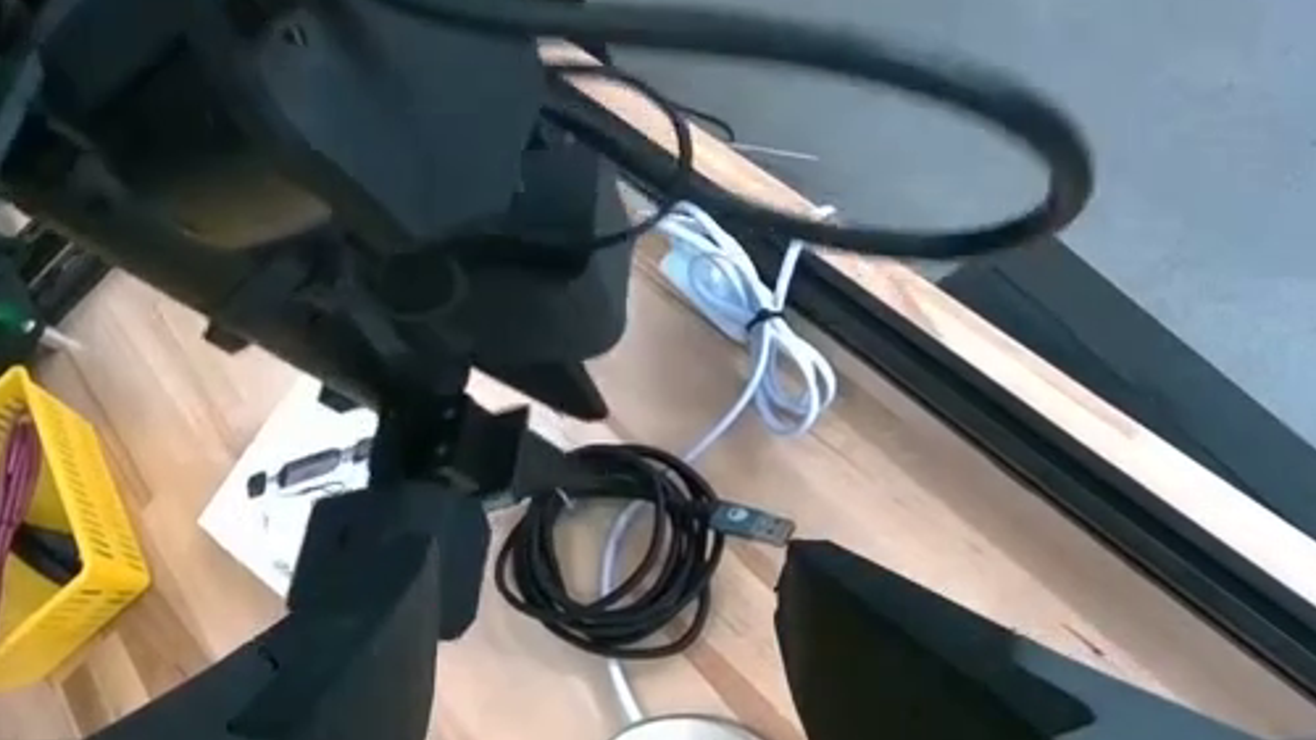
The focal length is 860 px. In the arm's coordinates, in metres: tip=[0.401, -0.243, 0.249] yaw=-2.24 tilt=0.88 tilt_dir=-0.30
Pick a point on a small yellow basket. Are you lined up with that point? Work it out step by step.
Small yellow basket: at (56, 614)
Going straight down, the gripper lands at: (837, 731)
Error right in the picture ≈ -0.359 m
Error up in the picture ≈ 0.061 m
Picture right, in the arm's axes = (cos(yaw), sin(yaw)) = (cos(-2.24), sin(-2.24)) = (-0.620, -0.784)
Picture up, in the arm's axes = (-sin(yaw), cos(yaw)) = (0.784, -0.620)
Move = error right · picture right + error up · picture up = -0.359 · (-0.620, -0.784) + 0.061 · (0.784, -0.620) = (0.270, 0.244) m
Target = tip + move = (0.401, -0.243) + (0.270, 0.244) = (0.671, 0.001) m
Distance to move = √(0.270² + 0.244²) = 0.364 m
Lined up (within 0.02 m)? 0.364 ≥ 0.02, so no
